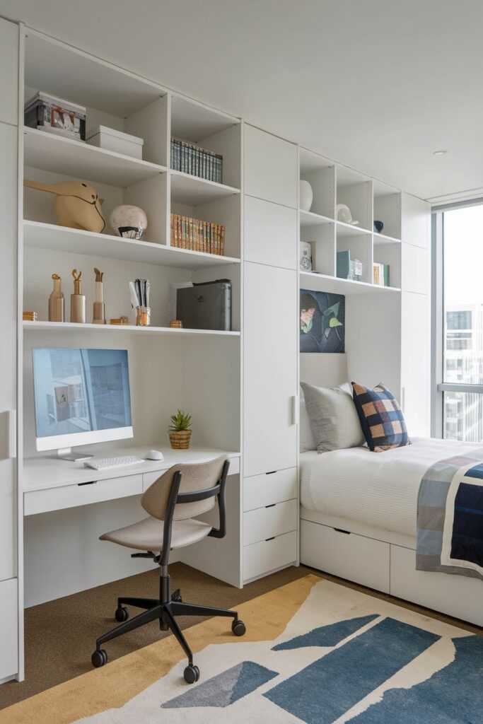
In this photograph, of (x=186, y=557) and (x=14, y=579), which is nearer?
(x=14, y=579)

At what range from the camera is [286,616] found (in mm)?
2689

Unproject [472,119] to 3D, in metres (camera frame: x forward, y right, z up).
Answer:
(3.05, 1.29, 1.35)

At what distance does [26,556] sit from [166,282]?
65.8 inches

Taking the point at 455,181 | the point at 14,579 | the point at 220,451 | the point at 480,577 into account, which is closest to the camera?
the point at 14,579

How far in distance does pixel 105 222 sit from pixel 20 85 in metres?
0.70

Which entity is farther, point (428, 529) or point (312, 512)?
point (312, 512)

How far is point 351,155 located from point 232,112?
99 cm

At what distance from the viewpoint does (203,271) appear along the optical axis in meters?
3.30

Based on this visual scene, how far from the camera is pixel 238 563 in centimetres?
306

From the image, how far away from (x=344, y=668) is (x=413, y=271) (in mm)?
3068

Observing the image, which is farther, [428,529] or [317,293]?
[317,293]

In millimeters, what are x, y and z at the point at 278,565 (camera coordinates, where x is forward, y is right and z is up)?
(3279, 225, -1219)

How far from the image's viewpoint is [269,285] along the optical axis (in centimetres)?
323

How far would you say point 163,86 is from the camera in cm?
269

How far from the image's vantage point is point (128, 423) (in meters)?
2.93

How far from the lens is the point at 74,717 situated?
1.92 metres

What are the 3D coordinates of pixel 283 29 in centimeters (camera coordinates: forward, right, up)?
(221, 17, 135)

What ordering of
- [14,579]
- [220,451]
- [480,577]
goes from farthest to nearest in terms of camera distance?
[220,451], [480,577], [14,579]

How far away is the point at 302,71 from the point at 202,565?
2.73 m

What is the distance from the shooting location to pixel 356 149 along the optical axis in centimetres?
348

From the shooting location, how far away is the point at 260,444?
125 inches

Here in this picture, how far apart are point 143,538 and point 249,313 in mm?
1377
